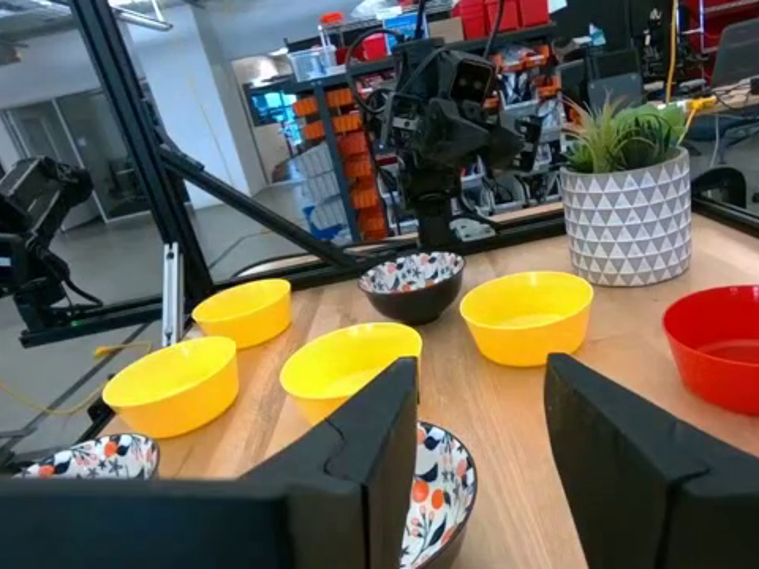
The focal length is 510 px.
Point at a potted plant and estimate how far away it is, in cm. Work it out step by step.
Position in the image: (626, 199)
Edge pixels: (622, 109), (629, 284)
Apparent size = √((629 - 622)² + (284 - 109)²) = 175 px
True size ≈ 18.0 cm
Depth = focal length × true size / apparent size = 510 × 18.0 / 175 = 52.5 cm
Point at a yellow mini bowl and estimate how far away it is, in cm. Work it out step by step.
Position in the image: (237, 318)
Edge pixels: (202, 330), (288, 301)
Apparent size = √((288 - 202)² + (330 - 301)²) = 91 px
True size ≈ 10.0 cm
Depth = focal length × true size / apparent size = 510 × 10.0 / 91 = 56.0 cm
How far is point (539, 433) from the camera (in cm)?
35.7
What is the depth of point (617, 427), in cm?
7.2
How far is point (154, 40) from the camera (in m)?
4.433
